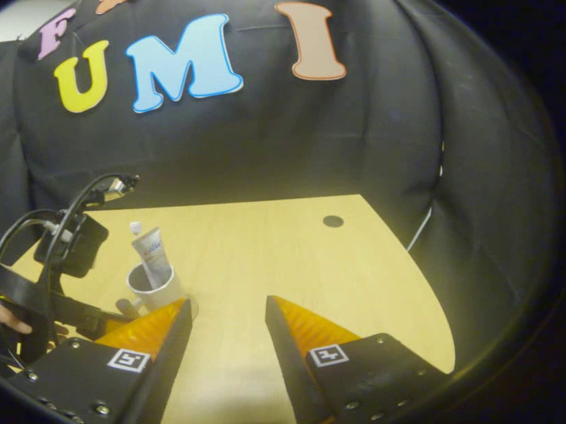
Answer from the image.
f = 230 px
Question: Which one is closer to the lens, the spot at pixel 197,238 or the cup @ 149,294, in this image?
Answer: The cup @ 149,294.

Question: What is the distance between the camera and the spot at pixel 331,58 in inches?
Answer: 17.7 inches.

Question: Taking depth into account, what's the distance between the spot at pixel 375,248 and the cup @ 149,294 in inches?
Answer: 18.3 inches.

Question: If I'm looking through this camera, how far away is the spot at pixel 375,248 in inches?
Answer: 19.0 inches.

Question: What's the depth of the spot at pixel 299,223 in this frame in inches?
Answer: 22.7 inches.

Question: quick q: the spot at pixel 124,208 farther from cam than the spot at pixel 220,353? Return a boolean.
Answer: True

